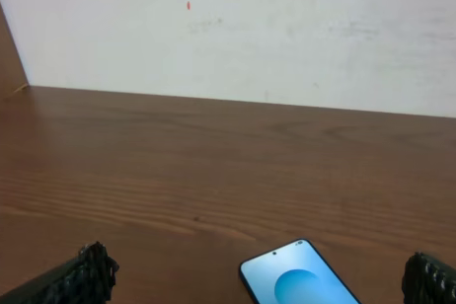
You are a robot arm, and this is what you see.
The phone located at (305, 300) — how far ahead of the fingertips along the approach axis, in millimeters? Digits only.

109

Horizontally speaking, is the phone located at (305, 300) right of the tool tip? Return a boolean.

True

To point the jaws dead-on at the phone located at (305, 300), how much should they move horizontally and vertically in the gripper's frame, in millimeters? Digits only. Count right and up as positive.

(38, -144)

